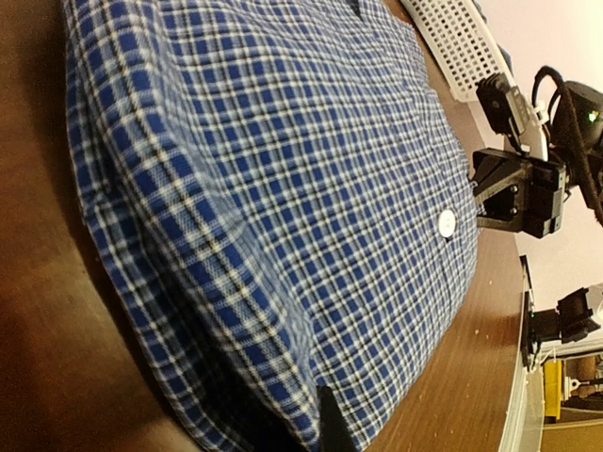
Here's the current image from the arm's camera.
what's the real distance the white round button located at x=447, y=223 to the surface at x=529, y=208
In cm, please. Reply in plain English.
I'd say 16.6 centimeters.
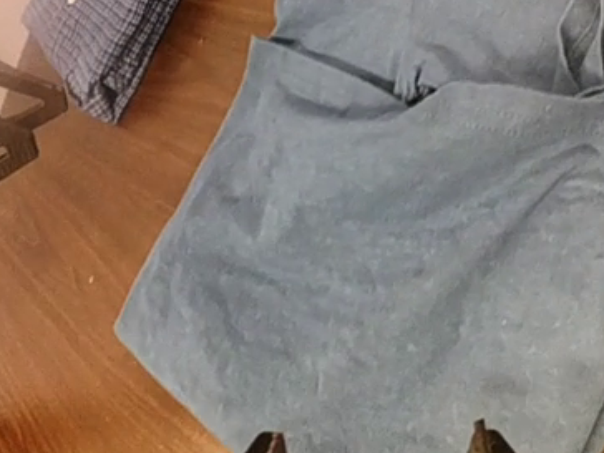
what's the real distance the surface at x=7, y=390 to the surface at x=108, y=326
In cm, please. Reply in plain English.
I'd say 22.2 centimeters.
